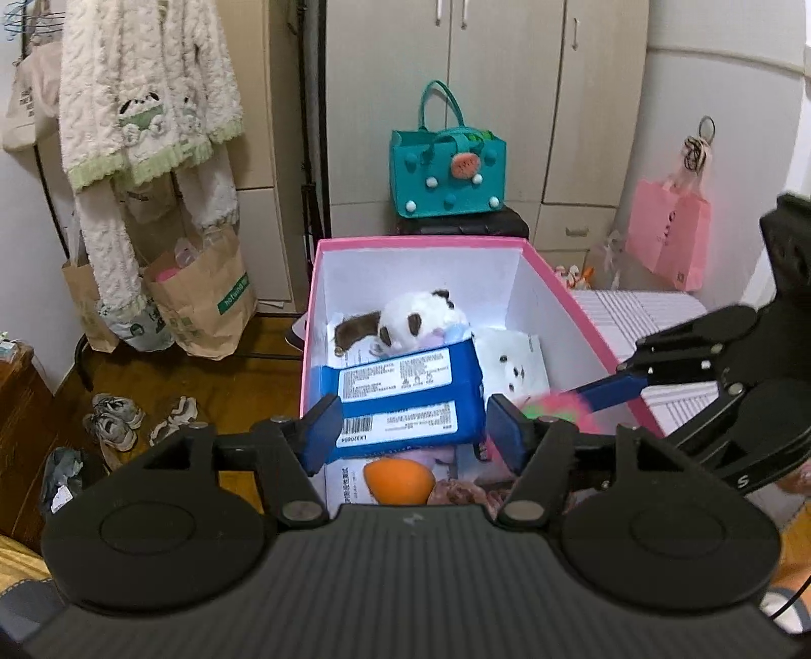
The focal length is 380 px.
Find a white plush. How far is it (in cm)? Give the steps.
Pixel: (435, 312)
Endpoints: (379, 340), (449, 299)
Size in pixels = √((449 − 379)² + (340 − 299)²) = 81 px
Real size ≈ 7.2 cm
Depth = focal length × real size / size in pixels = 380 × 7.2 / 81 = 33.8 cm
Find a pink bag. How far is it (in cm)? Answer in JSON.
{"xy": [671, 214], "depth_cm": 88.6}
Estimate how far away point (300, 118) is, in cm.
116.1
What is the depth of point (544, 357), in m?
0.33
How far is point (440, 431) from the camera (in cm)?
25.2
